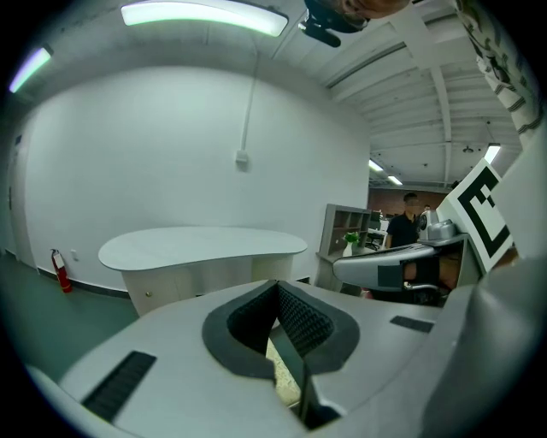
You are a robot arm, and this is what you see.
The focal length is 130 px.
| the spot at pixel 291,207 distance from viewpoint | 4.0 ft |
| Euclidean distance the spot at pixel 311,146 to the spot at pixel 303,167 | 0.8 ft |
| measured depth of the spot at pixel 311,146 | 3.9 ft |
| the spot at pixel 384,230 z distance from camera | 10.0 ft |
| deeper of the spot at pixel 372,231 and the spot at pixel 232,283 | the spot at pixel 372,231 |
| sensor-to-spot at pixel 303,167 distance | 4.0 ft |
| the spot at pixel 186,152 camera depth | 2.6 ft |
